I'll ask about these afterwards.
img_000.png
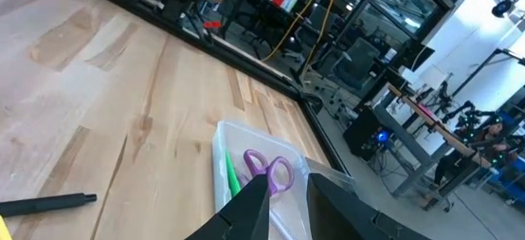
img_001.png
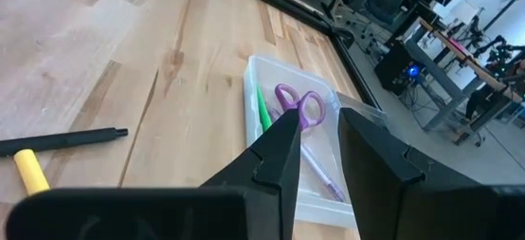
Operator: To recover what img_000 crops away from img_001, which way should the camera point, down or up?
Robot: down
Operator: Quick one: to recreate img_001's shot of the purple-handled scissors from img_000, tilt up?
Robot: no
